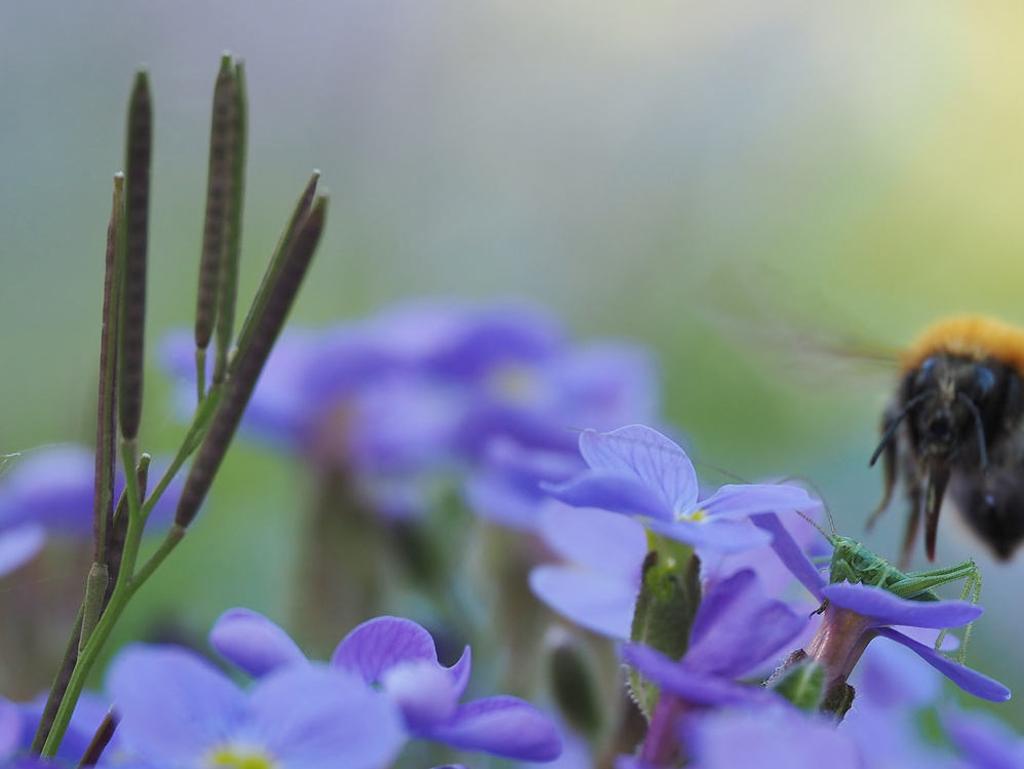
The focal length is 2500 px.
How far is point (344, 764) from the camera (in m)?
0.110
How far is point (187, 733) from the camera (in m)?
0.113
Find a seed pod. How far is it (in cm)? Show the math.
Pixel: (133, 258)
Edges: (127, 440), (143, 74)
Size in pixels = √((143 − 127)² + (440 − 74)²) = 366 px
Real size ≈ 1.8 cm
Depth = focal length × real size ÷ size in pixels = 2500 × 1.8 ÷ 366 = 12.3 cm
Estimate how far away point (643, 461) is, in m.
0.126
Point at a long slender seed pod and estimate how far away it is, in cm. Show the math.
Pixel: (106, 392)
Edges: (100, 561), (114, 179)
Size in pixels = √((114 − 100)² + (561 − 179)²) = 382 px
Real size ≈ 1.9 cm
Depth = focal length × real size ÷ size in pixels = 2500 × 1.9 ÷ 382 = 12.4 cm
